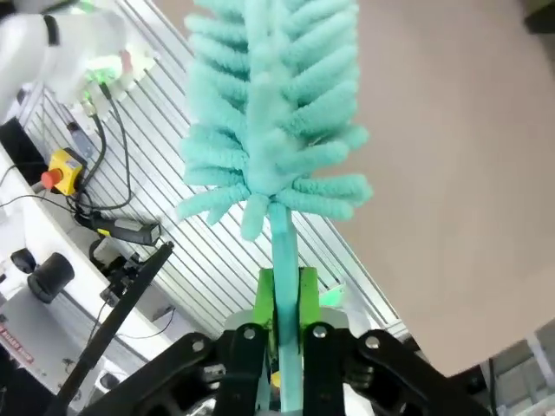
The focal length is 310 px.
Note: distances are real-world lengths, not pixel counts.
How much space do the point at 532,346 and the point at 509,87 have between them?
152.4 centimetres

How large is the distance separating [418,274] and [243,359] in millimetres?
443

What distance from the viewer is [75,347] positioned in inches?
28.83

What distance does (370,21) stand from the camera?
313mm

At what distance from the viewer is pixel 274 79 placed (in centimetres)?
9.4

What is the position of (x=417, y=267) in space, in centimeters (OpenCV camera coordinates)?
(22.1, 8.4, 45.4)

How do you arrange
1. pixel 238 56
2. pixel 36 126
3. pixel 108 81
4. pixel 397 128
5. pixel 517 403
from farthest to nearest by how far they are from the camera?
pixel 517 403 > pixel 36 126 > pixel 108 81 > pixel 397 128 > pixel 238 56

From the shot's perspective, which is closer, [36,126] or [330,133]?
[330,133]

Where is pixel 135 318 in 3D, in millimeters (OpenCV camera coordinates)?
(-338, 250, 670)

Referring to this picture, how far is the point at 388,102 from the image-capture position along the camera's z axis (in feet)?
1.165

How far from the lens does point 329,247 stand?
630mm

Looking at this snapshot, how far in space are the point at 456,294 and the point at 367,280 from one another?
219mm

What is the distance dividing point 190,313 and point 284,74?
2.552 feet

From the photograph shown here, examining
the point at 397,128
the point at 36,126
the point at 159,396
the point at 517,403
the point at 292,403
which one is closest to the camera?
the point at 159,396

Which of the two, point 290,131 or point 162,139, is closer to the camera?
point 290,131

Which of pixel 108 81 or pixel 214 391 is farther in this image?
pixel 108 81

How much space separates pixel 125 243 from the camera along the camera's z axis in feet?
2.279

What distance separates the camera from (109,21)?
1.416ft

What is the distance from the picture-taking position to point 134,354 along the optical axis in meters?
0.725

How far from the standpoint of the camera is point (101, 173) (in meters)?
0.616

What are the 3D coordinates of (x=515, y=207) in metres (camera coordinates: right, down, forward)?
(0.366, -0.010, 0.383)

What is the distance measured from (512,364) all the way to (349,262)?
2.210 m

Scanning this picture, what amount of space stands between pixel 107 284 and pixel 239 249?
32.2 centimetres
